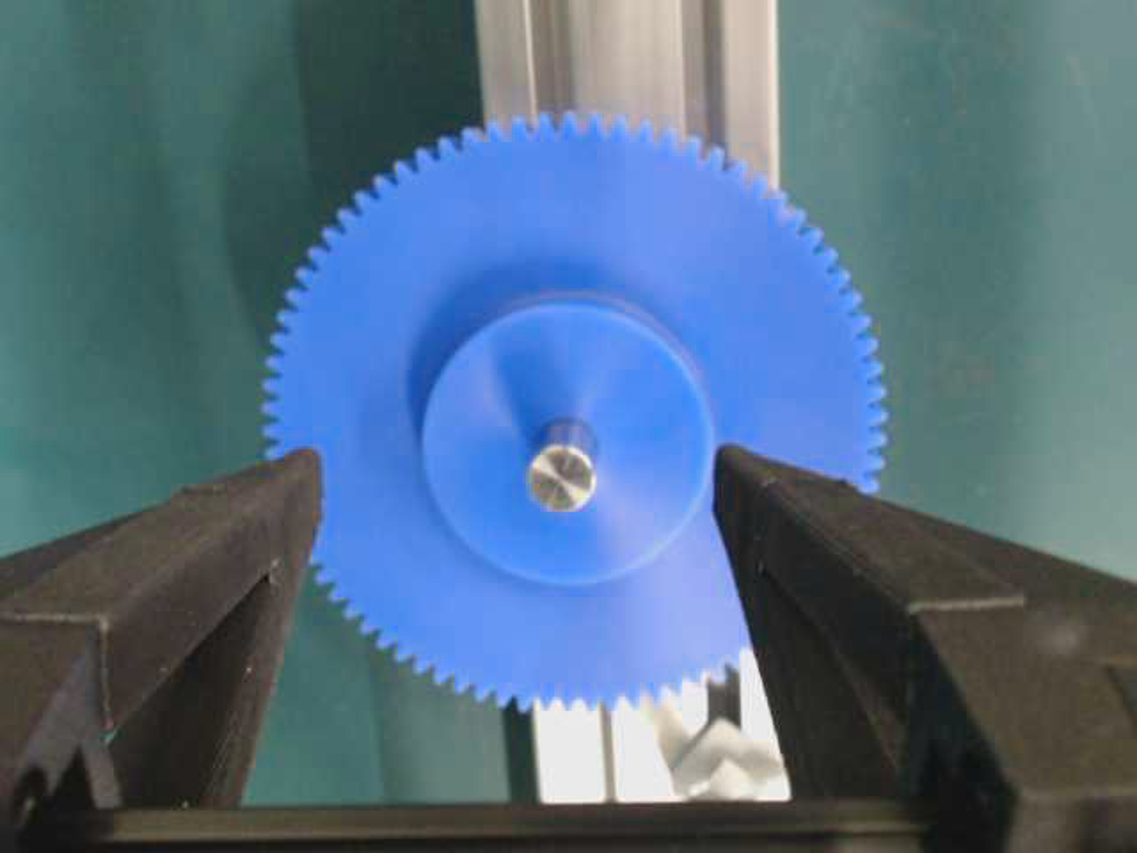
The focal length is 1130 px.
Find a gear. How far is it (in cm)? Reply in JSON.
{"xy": [587, 233], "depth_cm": 21.0}
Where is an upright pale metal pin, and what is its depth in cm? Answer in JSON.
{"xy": [564, 477], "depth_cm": 19.6}
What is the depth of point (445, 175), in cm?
20.9
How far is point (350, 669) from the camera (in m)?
0.301
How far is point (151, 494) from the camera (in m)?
0.287
